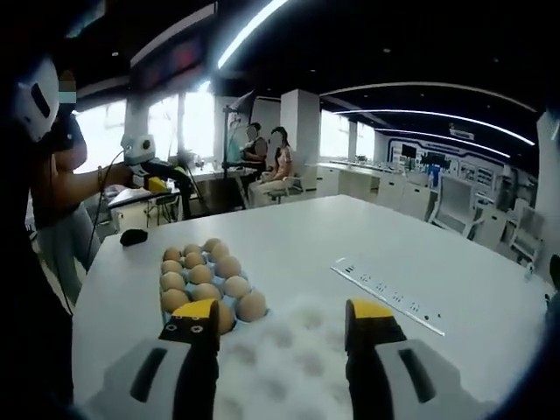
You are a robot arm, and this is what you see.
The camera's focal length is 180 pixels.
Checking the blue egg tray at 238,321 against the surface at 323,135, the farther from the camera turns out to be the surface at 323,135.
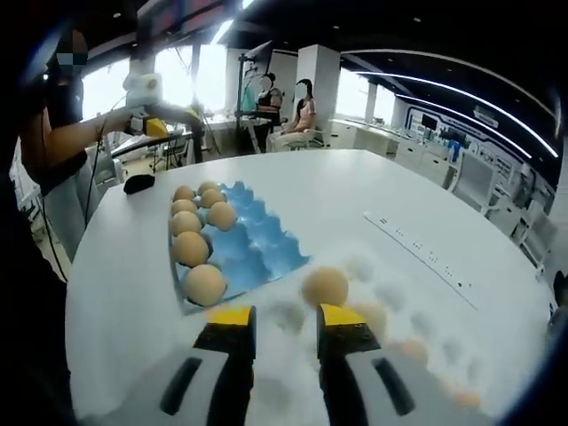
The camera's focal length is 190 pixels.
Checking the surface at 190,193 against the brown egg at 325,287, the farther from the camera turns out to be the surface at 190,193.
